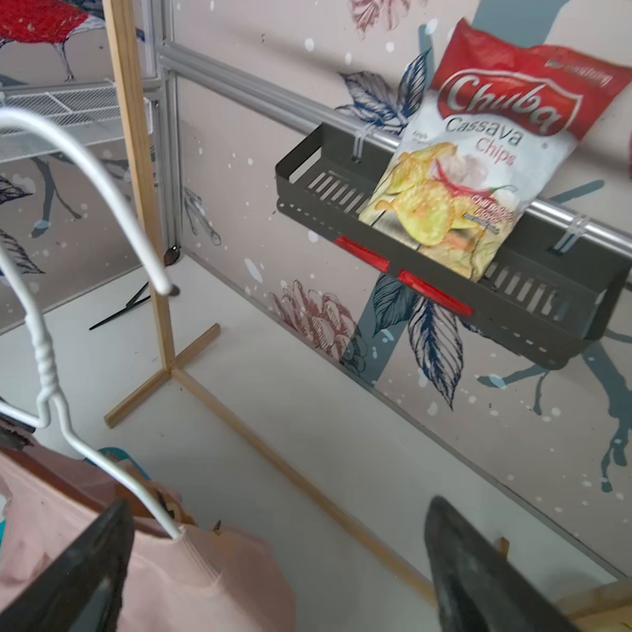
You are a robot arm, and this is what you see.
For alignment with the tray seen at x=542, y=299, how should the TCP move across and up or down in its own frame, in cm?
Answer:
30.8 centimetres right / 8.4 centimetres down.
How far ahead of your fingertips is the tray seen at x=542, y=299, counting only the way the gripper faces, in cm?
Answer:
31.5 centimetres.
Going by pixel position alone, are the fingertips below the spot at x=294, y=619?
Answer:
No.
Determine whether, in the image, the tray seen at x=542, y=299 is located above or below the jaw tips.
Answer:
Above.
